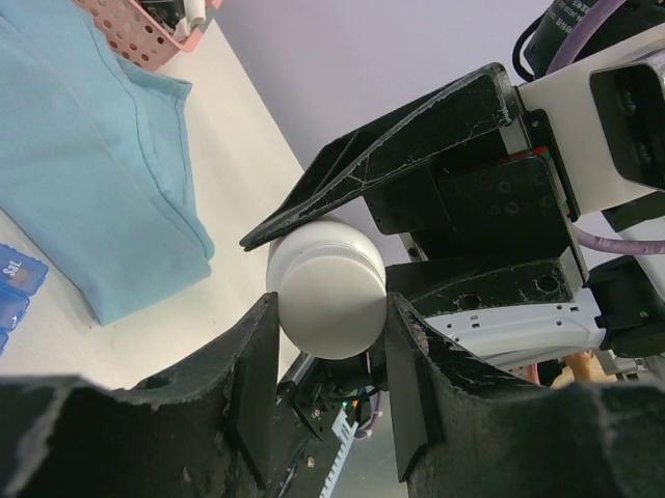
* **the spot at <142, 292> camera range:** 35 centimetres
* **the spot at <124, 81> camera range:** 42 centimetres
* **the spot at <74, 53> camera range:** 38 centimetres
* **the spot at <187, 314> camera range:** 41 centimetres
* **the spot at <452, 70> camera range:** 65 centimetres
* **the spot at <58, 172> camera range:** 33 centimetres
